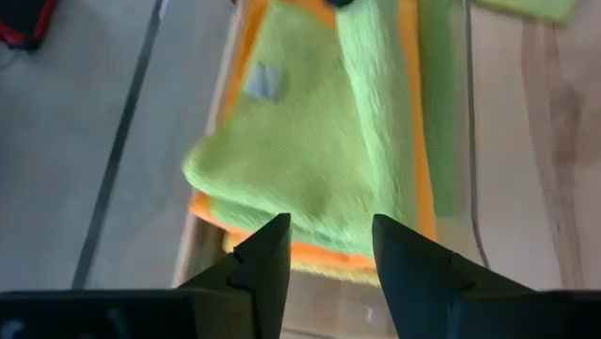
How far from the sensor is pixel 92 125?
5.134ft

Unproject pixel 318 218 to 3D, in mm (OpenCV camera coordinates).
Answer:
(9, 24, 150)

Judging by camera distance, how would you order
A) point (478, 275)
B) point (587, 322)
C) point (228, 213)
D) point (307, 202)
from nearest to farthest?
1. point (587, 322)
2. point (478, 275)
3. point (307, 202)
4. point (228, 213)

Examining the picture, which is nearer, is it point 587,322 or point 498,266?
point 587,322

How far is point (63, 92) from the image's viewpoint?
1.69 meters

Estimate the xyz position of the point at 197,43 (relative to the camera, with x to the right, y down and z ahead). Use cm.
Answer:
(-50.3, -61.8, 150.8)

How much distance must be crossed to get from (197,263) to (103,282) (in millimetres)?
1351

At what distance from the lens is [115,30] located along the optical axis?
171.1cm

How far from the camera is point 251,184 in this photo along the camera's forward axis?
17.4 cm

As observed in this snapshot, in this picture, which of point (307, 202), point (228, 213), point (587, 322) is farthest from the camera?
point (228, 213)

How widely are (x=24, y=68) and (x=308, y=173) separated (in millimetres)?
2427

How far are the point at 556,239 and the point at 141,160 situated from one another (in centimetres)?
151.5

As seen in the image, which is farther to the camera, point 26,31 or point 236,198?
point 26,31

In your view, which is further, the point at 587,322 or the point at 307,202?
the point at 307,202

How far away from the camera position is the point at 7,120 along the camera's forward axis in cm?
176.0

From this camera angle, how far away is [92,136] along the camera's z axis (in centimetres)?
154.2

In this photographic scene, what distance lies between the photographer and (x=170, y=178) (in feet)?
4.39

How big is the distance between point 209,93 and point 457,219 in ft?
4.46

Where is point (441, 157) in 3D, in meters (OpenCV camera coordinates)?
(0.101, -0.009, 0.218)

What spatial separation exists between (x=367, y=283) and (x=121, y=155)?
154.0 cm

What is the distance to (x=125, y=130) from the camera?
1.49 m

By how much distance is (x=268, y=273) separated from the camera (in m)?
0.07

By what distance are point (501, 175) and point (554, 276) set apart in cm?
6.8
